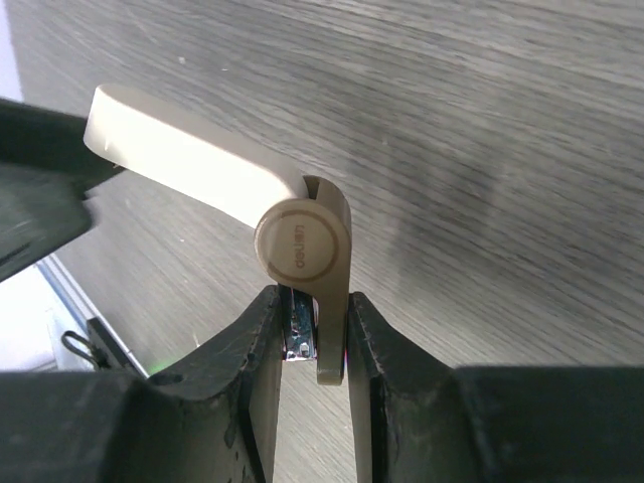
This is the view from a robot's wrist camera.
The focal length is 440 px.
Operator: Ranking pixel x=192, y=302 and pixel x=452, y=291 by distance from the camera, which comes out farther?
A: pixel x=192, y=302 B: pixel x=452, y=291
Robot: A
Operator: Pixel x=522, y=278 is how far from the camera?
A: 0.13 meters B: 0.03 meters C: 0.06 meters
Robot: A
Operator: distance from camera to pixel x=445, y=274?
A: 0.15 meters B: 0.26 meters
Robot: A
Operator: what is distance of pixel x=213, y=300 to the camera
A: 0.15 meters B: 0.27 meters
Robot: B
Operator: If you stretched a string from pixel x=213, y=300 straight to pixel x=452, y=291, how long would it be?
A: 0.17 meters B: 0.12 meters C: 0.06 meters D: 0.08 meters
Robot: A
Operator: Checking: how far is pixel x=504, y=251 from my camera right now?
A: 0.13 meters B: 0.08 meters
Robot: A
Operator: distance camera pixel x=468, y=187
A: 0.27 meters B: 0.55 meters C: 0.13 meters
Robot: C
